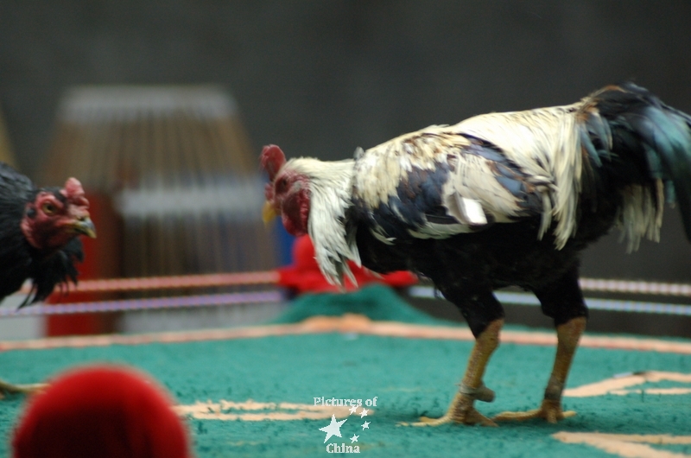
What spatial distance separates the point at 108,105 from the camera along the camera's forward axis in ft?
39.1

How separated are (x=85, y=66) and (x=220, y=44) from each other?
1.24 meters

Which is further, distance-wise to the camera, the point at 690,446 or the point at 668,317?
the point at 668,317

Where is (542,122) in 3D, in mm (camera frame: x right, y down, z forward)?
(627, -339, 5082)

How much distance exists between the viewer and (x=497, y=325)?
5082mm

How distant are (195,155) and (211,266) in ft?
2.81

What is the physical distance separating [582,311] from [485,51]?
26.4ft

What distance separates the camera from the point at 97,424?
310 cm

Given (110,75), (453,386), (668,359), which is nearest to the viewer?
(453,386)

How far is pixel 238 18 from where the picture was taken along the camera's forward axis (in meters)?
14.5

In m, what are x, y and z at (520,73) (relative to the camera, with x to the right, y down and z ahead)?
(1.40, -1.25, 12.82)

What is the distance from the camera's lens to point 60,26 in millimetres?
14172

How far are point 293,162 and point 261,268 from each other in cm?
688

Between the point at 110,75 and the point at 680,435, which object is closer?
the point at 680,435

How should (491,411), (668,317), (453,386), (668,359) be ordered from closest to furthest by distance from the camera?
1. (491,411)
2. (453,386)
3. (668,359)
4. (668,317)

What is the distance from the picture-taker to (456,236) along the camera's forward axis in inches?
194

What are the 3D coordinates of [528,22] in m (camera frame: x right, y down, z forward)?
(1.42, -1.60, 12.44)

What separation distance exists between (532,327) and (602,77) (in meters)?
2.10

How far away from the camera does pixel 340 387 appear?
6797mm

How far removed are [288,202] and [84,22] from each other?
8.85 metres

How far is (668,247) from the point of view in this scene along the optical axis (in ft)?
37.9

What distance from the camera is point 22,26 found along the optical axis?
13984 millimetres
